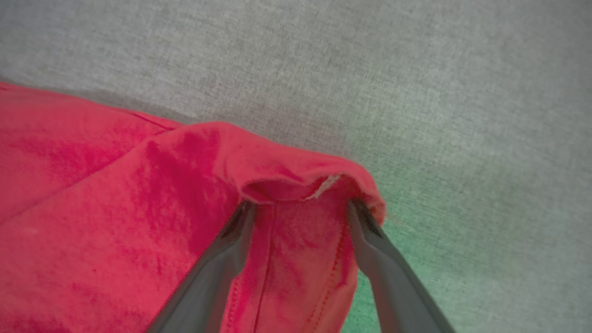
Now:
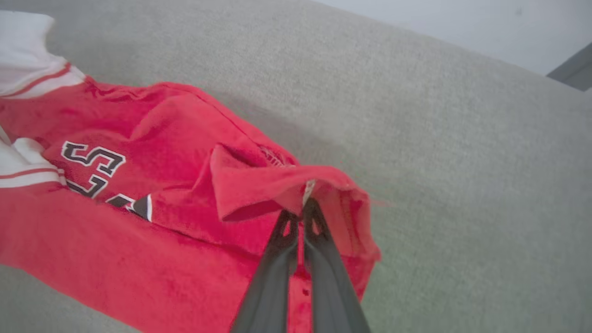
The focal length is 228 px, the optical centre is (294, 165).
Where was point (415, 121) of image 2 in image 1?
[406, 90]
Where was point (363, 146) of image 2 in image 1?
[316, 142]
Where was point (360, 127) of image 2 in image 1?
[310, 107]
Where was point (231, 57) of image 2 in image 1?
out of view
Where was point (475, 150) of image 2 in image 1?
[498, 138]
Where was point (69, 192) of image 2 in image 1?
out of view
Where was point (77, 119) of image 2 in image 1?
out of view
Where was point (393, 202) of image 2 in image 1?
hidden
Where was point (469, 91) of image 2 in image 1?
[496, 30]
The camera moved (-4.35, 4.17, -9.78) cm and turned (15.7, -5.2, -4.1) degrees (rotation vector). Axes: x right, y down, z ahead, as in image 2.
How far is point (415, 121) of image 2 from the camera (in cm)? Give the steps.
In image 1: (406, 90)
Lens distortion: small
With the camera's turn undone = (406, 90) rotated by (-15.7, 5.2, 4.1) degrees = (430, 162)
Disparity in y = 162 - 121 = 41 px
Pixels from centre = 162 - 165 = -3 px
Depth = (focal length * move down - pixels from centre * move ahead) / disparity = (228 * 4.17 - (-3) * (-9.78)) / 41 = (950.76 - 29.34) / 41 = 921.42 / 41 = 22.5 cm
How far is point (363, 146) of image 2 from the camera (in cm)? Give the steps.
In image 1: (316, 142)
Lens distortion: small
With the camera's turn undone = (316, 142) rotated by (-15.7, 5.2, 4.1) degrees = (337, 208)
Disparity in y = 208 - 146 = 62 px
Pixels from centre = 208 - 165 = 43 px
Depth = (focal length * move down - pixels from centre * move ahead) / disparity = (228 * 4.17 - 43 * (-9.78)) / 62 = (950.76 - (-420.54)) / 62 = 1371.3 / 62 = 22.1 cm
